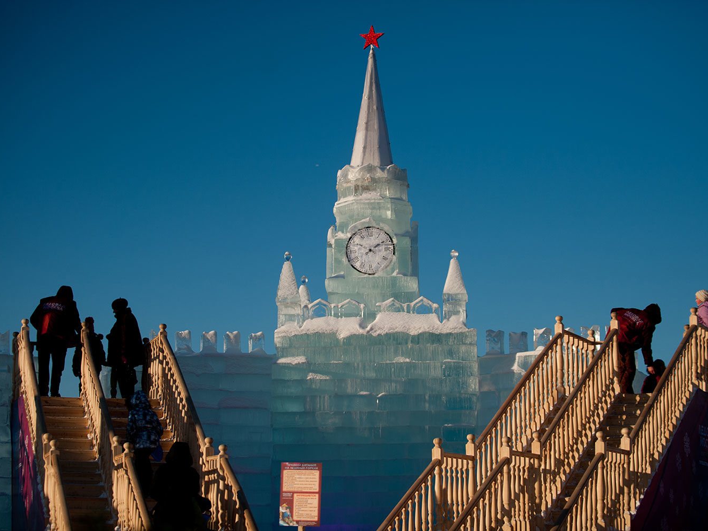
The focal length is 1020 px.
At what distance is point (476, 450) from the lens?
13.7m

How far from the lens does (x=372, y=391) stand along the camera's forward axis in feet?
85.1

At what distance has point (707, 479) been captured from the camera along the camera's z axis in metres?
15.5

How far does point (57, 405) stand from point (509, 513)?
646 centimetres

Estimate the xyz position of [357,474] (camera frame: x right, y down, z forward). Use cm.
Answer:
(9, 518, 2520)

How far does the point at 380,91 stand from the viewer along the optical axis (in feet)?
101

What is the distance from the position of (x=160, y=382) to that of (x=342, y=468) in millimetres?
11366

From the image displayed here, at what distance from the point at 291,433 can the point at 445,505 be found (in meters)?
13.1

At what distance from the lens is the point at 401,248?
29021mm

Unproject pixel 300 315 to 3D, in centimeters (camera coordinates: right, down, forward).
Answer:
(-148, 139, 2812)

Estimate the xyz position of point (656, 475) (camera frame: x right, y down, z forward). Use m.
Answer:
(4.16, 2.89, 13.95)

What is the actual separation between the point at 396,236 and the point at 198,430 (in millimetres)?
16727

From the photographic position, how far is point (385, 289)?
1129 inches

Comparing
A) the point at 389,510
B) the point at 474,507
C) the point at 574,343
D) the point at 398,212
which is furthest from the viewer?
the point at 398,212

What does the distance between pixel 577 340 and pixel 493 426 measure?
7.10ft

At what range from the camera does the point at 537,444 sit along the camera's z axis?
42.8 feet

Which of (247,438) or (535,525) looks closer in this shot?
(535,525)

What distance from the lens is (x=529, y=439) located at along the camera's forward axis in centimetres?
1433

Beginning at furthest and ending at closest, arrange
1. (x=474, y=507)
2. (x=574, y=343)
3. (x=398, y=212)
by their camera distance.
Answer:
(x=398, y=212)
(x=574, y=343)
(x=474, y=507)

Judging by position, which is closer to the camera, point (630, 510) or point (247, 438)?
point (630, 510)

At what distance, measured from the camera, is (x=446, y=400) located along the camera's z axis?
2578 cm

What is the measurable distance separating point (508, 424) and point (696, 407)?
9.78 ft
